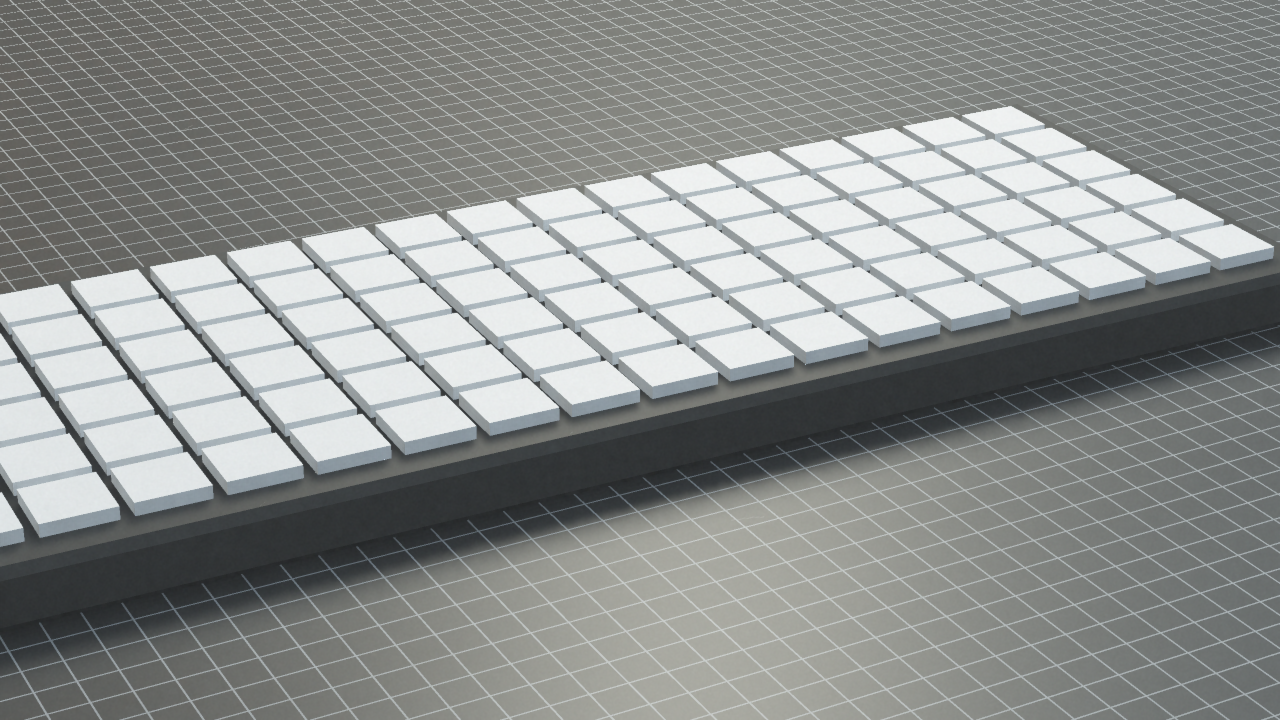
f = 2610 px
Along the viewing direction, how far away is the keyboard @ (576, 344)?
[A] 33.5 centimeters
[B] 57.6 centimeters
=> [B] 57.6 centimeters
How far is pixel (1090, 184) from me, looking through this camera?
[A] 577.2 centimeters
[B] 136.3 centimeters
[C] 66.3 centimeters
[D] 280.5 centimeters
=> [C] 66.3 centimeters
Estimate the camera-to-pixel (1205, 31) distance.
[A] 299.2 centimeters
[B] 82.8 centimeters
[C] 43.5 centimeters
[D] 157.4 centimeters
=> [B] 82.8 centimeters
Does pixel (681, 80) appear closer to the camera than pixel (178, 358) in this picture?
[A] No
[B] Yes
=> [A] No
